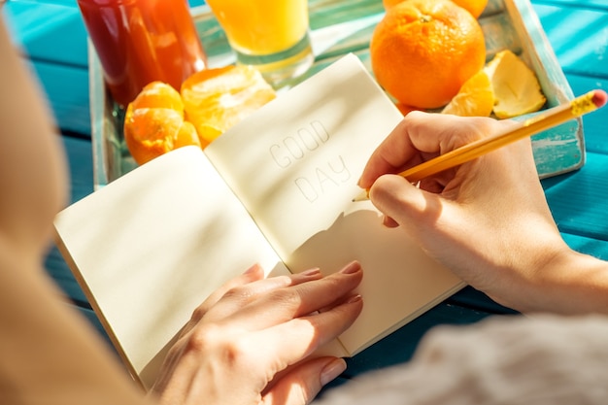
what is distance of the yellow pencil at <504, 138> to the camera
Answer in a sentence. The estimated depth of the yellow pencil at <504, 138> from the camera is 64.6 centimeters.
What is the distance between the yellow pencil at <504, 138> and the point at <469, 190>, measured point to point? Answer in a sentence. The distance of the yellow pencil at <504, 138> from the point at <469, 190> is about 5.4 centimeters.
How far away from the viewer does the open notebook at <251, 220> sit? Answer in a sentence. Measured from the camera, the open notebook at <251, 220> is 74.2 centimeters away.
Tell me if the point at <495, 196> is nearer to the camera than 97 centimeters. Yes
What's the distance to the point at <157, 157> from the camera position? Answer in a sentence. The range from the camera to the point at <157, 157> is 76.4 centimeters.
